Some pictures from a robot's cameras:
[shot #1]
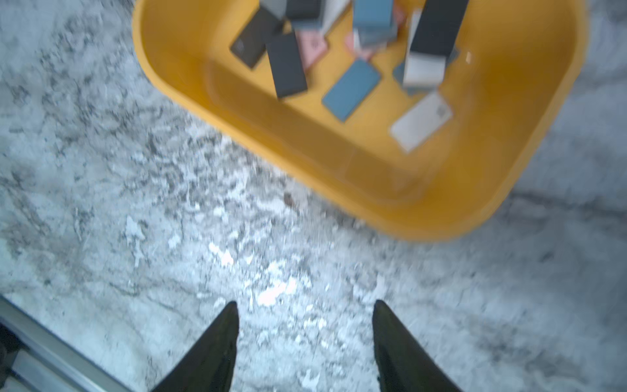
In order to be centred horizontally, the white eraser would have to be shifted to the left.
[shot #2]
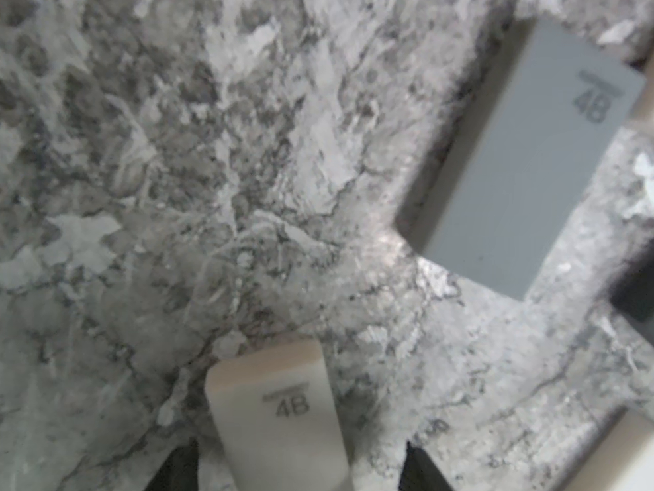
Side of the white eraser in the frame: right.
